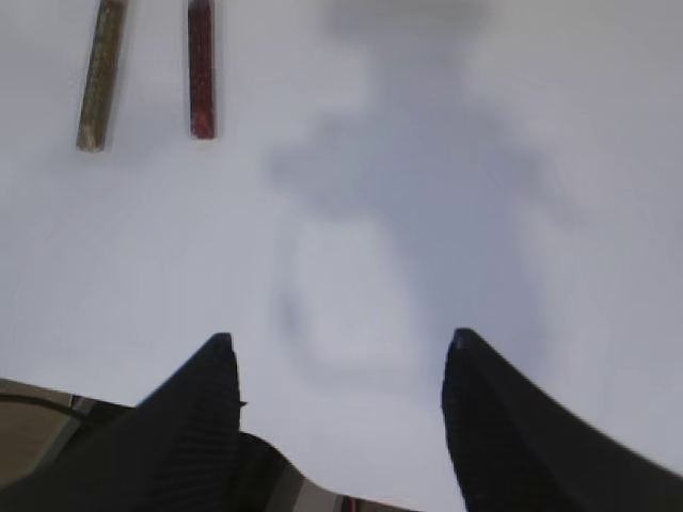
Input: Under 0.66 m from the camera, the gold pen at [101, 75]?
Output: yes
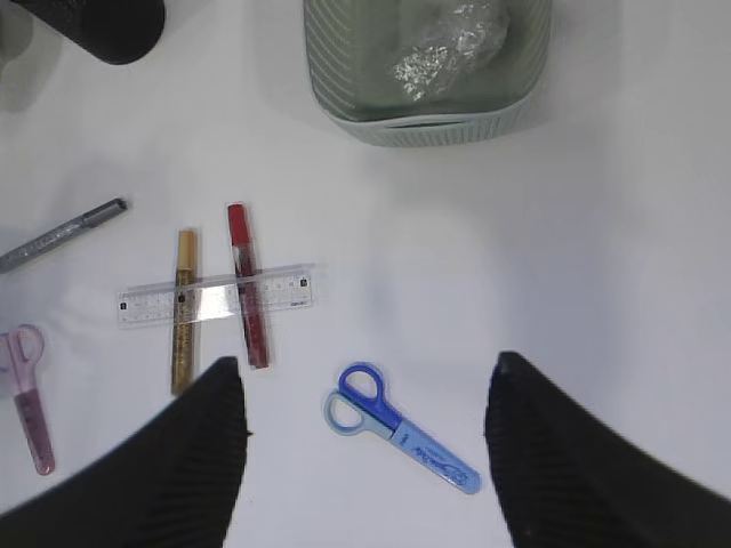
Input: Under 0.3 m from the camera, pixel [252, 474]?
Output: no
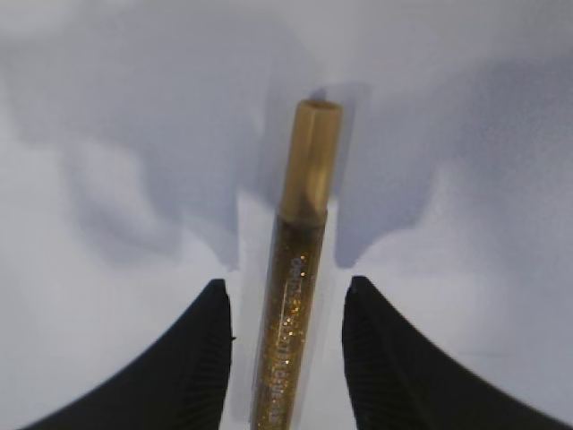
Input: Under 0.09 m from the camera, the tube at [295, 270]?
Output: no
